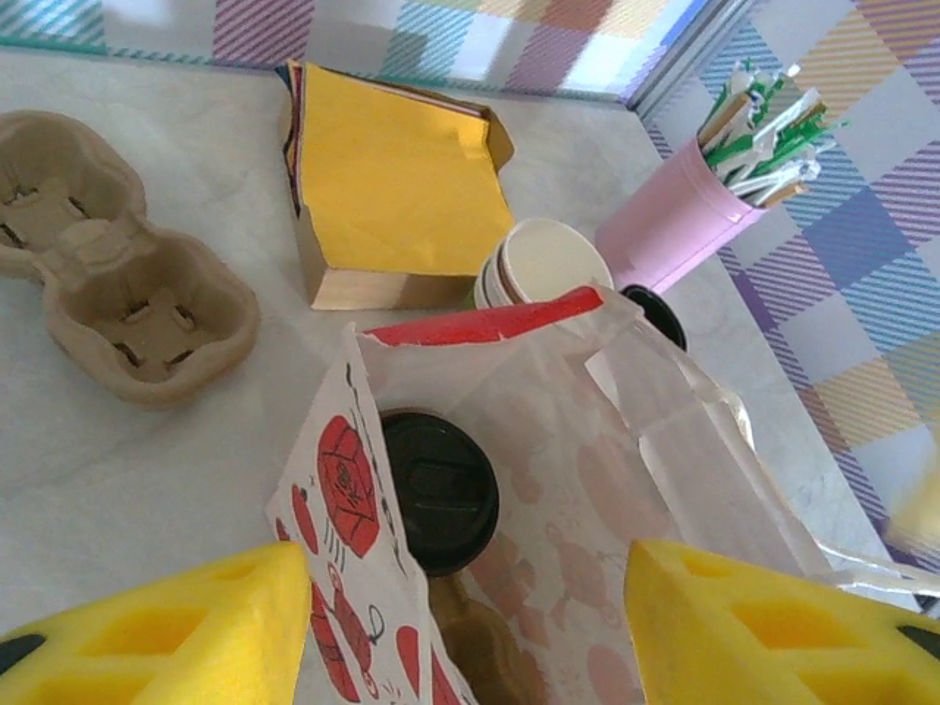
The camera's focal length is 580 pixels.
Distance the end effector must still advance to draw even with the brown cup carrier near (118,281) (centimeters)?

about 27.5 centimeters

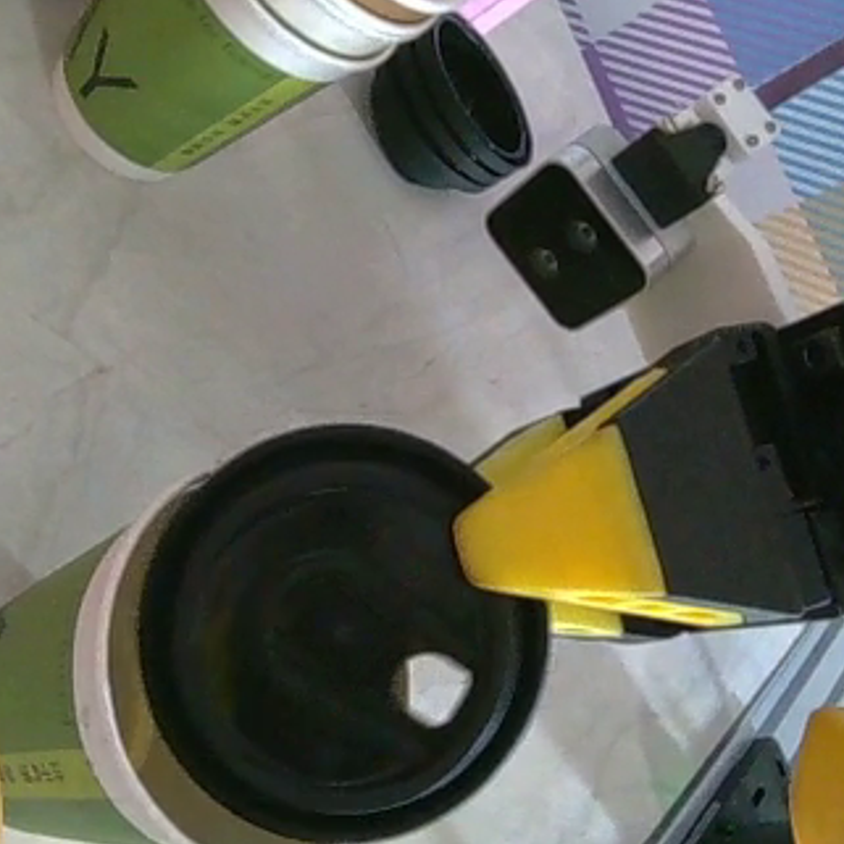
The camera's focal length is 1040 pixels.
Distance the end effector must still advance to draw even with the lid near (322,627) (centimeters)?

about 9.6 centimeters

